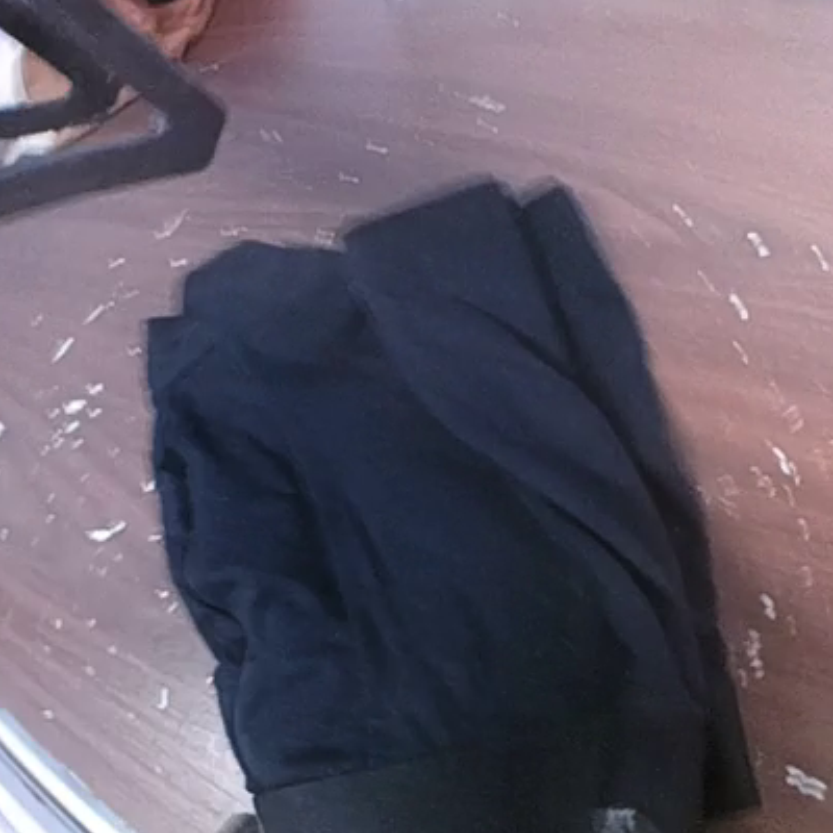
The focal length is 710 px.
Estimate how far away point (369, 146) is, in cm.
27.9
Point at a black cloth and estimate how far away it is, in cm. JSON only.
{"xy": [440, 559], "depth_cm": 20.2}
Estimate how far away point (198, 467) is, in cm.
21.7
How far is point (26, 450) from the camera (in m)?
0.299
